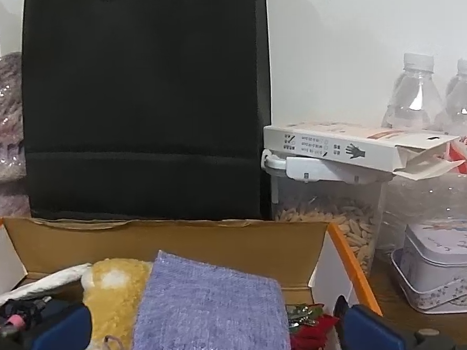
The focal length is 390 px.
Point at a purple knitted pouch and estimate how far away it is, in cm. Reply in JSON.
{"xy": [214, 330], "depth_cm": 21.3}
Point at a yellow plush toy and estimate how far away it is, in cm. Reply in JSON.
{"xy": [114, 298], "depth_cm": 25.8}
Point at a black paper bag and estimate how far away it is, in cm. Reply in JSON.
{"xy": [145, 84], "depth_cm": 32.8}
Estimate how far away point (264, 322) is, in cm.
23.0
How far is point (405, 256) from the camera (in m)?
0.34
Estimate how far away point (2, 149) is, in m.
0.39
